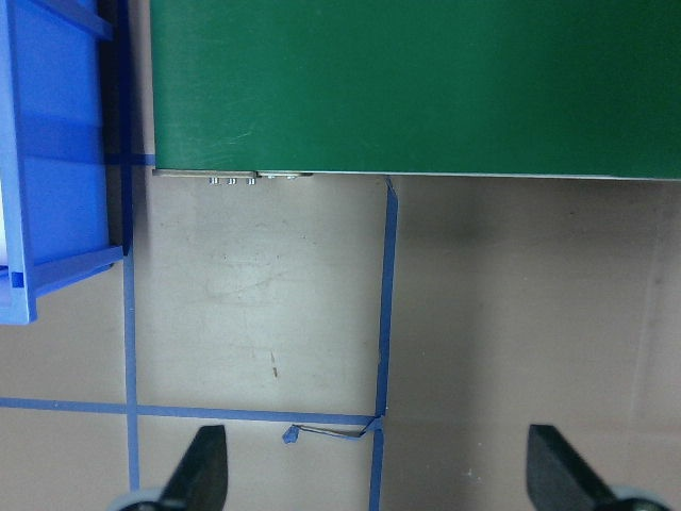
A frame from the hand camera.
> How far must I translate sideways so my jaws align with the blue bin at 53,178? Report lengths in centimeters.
Best guess: 22.6 cm to the left.
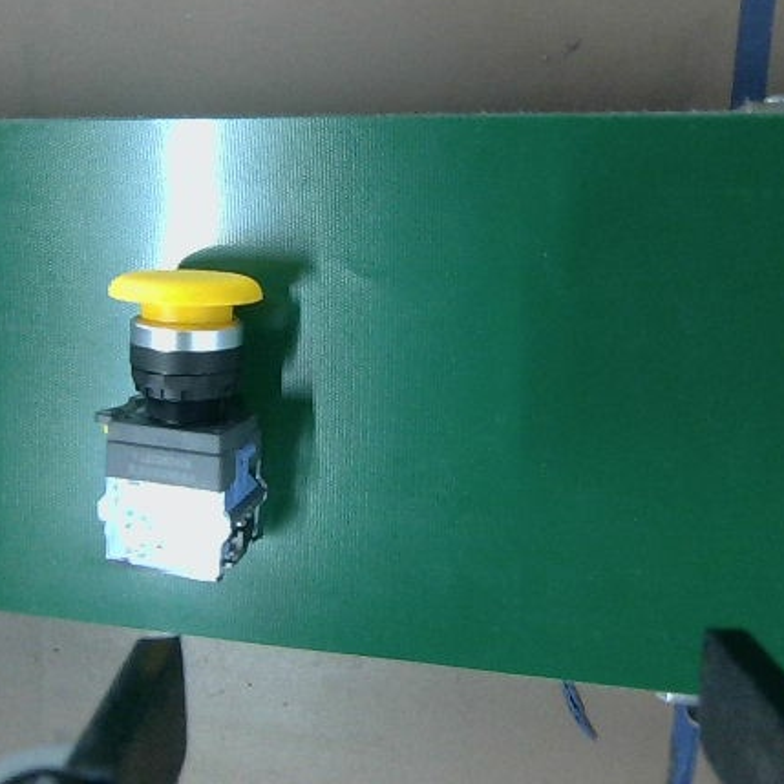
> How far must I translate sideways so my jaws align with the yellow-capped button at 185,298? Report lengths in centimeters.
Best guess: 5.9 cm to the left.
